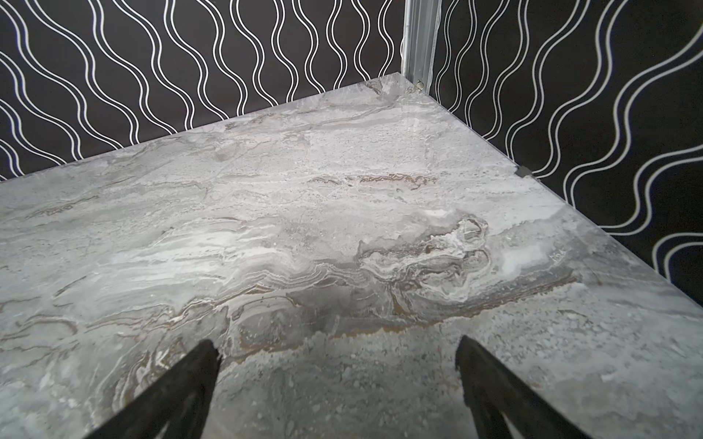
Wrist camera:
Query: How much distance separates the camera from point column 497, row 233?
(A) 280 mm (B) 191 mm (C) 410 mm
Result: B
Query: What's the as-the-crow-flies distance from point column 549, row 218 to point column 385, row 38?
(A) 731 mm (B) 171 mm (C) 354 mm
Result: C
Query: what depth is point column 190, row 152 at
(A) 795 mm (B) 502 mm (C) 317 mm
Result: C
Query: Ranking point column 293, row 345 and point column 385, row 38 by distance from the camera, which comes out farther?
(A) point column 385, row 38 (B) point column 293, row 345
Result: A
Query: Find the depth of point column 549, row 218.
(A) 196 mm (B) 136 mm
Result: A
Query: Give me the depth of point column 581, row 89.
(A) 183 mm (B) 283 mm (C) 118 mm
Result: A
Query: Give me the range from the camera to point column 557, row 212.
(A) 385 mm (B) 200 mm
Result: B
